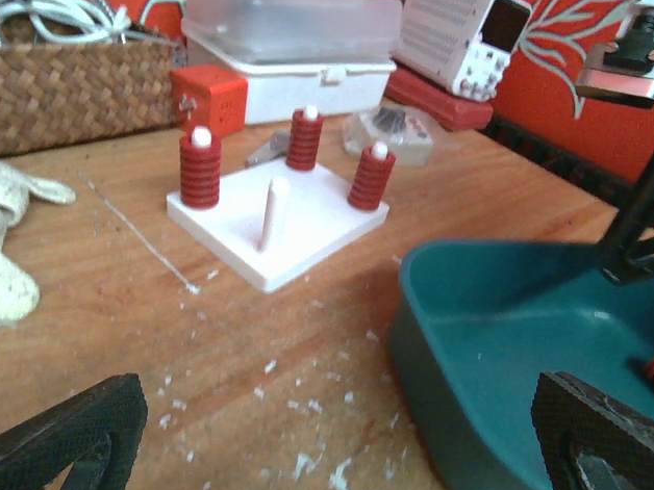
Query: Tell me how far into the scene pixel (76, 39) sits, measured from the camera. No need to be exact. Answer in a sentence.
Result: It's 35 centimeters away.
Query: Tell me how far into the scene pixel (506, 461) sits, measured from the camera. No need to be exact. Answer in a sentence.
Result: It's 15 centimeters away.
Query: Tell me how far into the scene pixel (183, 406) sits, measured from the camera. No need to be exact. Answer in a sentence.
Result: It's 21 centimeters away.
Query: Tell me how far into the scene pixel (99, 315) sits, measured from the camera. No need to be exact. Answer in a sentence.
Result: It's 24 centimeters away.
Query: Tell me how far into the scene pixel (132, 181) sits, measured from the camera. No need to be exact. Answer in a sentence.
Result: It's 35 centimeters away.
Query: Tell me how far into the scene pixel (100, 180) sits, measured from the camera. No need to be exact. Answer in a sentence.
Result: It's 35 centimeters away.
